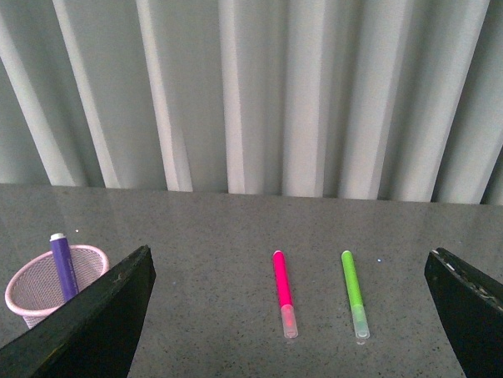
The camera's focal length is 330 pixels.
Query: If the purple pen at pixel column 59, row 243 and the pink pen at pixel column 279, row 262 got mixed up and traded places, where would the pink pen at pixel column 279, row 262 sit relative to the purple pen at pixel column 59, row 243 afterward, right or left?
Result: left
Query: If the arm must approach the pink pen at pixel column 279, row 262 from the side without crossing over the purple pen at pixel column 59, row 243 in the image, should it come from the left or right?
Result: right
